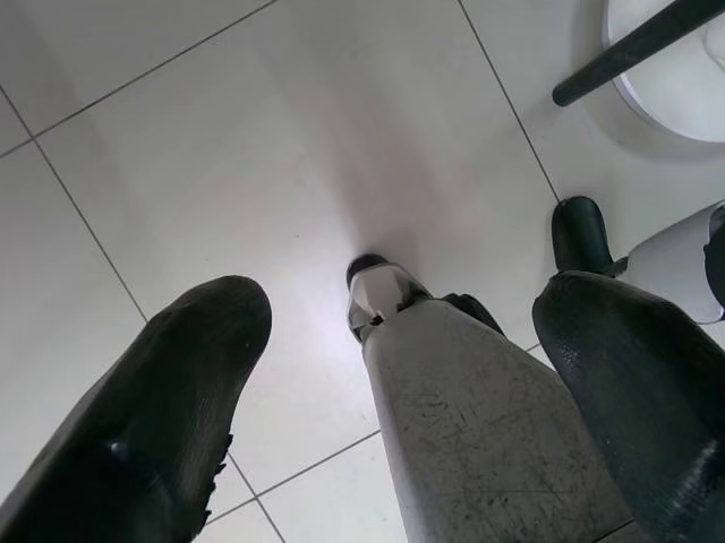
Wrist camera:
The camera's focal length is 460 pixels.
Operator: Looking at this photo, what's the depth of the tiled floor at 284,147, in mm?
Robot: The depth is 610 millimeters.
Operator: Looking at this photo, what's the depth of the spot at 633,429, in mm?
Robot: The depth is 71 millimeters.
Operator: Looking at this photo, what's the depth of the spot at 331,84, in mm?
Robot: The depth is 601 millimeters.
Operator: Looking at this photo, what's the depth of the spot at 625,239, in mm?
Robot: The depth is 638 millimeters.
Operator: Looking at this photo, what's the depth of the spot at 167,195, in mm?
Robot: The depth is 613 millimeters.
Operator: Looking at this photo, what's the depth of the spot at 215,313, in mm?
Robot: The depth is 83 millimeters.
